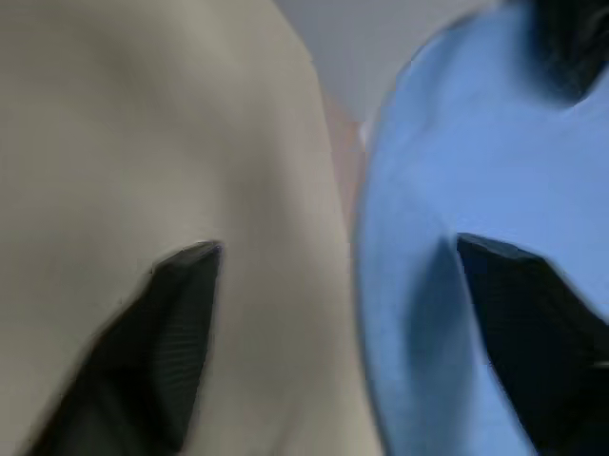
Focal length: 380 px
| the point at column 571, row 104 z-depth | 5.1 in |
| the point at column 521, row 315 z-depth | 2.9 in |
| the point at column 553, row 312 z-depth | 2.6 in |
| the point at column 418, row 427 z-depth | 3.4 in |
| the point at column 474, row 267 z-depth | 3.6 in |
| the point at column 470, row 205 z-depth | 4.4 in |
